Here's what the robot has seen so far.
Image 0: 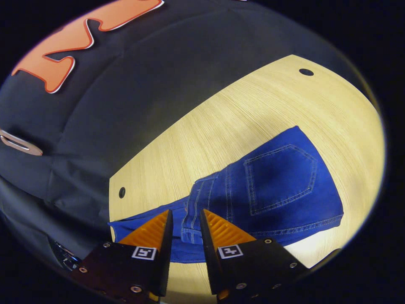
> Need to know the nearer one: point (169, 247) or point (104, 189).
point (169, 247)
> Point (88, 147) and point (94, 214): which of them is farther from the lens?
point (94, 214)
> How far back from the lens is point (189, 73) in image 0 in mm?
306
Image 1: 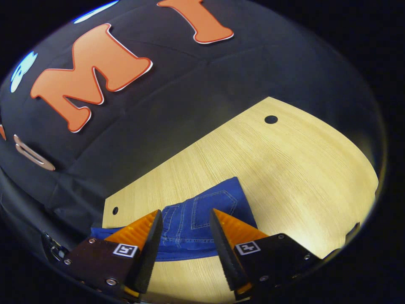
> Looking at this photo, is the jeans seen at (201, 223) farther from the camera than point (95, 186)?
Nope.
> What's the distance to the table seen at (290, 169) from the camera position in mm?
326
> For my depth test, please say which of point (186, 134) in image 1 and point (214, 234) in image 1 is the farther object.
point (186, 134) in image 1
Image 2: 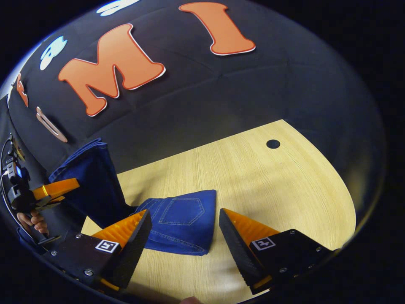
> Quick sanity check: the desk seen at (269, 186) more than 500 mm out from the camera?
Nope.
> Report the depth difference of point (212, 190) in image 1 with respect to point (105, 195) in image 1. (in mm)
-222
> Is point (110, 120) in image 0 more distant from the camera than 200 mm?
Yep.
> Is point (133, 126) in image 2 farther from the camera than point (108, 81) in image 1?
Yep.
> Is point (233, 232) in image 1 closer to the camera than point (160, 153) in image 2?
Yep.
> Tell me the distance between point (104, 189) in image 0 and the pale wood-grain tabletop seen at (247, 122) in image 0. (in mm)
776
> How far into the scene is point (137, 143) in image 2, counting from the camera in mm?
541
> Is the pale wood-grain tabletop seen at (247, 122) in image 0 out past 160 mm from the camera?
Yep.
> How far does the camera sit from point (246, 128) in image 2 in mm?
581
